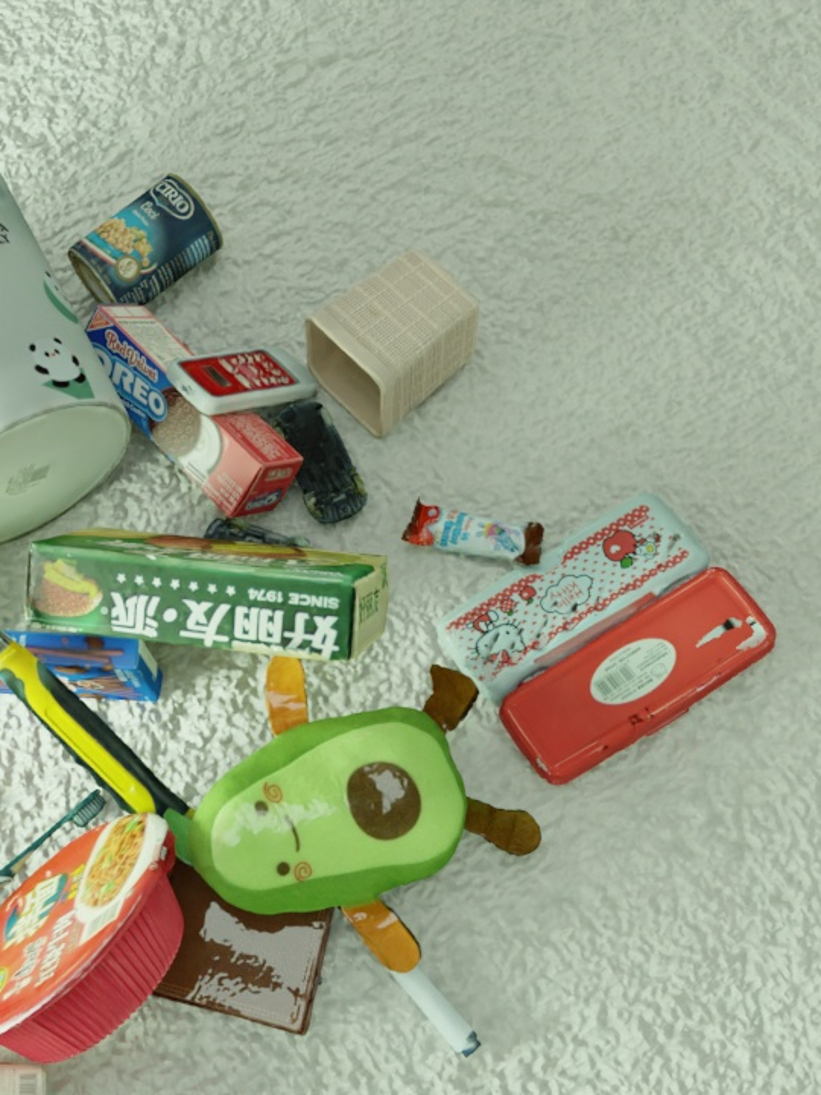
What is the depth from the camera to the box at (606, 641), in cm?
100.9
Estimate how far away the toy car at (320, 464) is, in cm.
109.0
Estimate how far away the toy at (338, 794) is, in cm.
94.1
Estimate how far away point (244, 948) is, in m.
0.942
